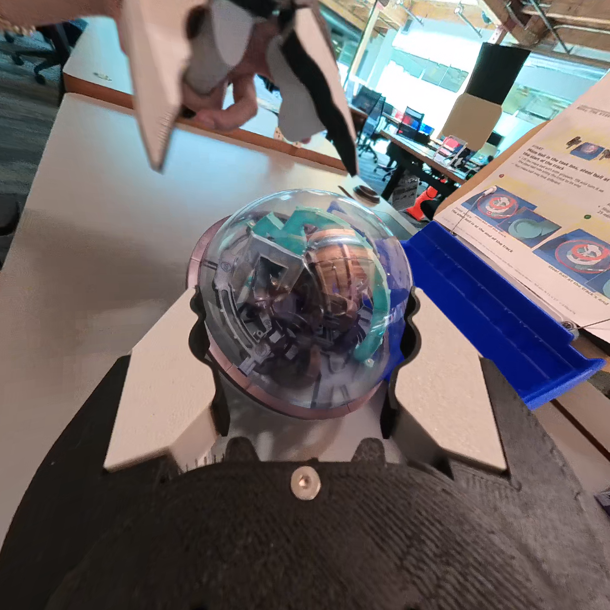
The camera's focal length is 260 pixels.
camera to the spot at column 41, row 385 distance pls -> 16.7cm or so.
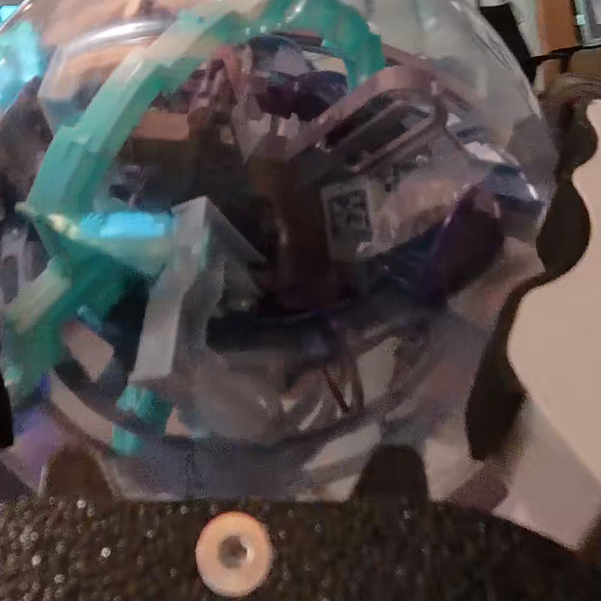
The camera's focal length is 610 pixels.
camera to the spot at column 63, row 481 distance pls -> 6.4cm or so.
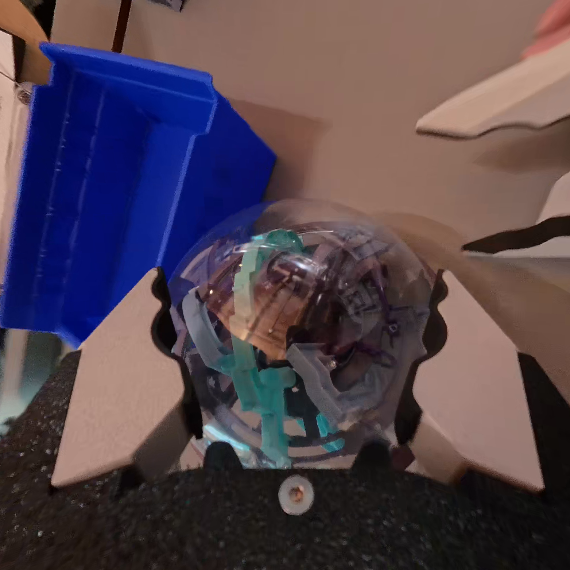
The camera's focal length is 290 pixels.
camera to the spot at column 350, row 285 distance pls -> 12.1cm or so.
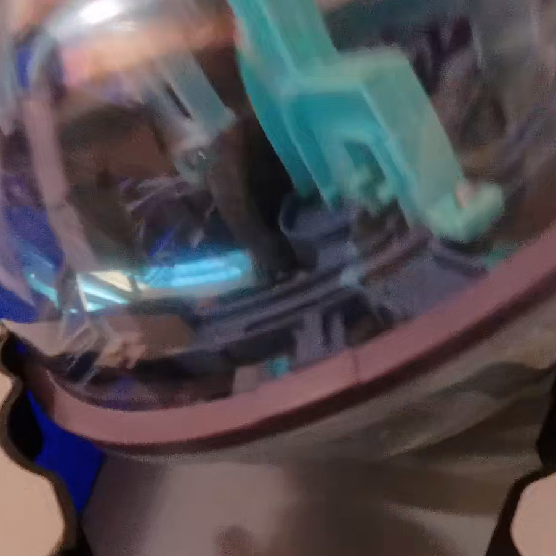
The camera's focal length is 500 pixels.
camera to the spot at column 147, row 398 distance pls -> 8.1cm or so.
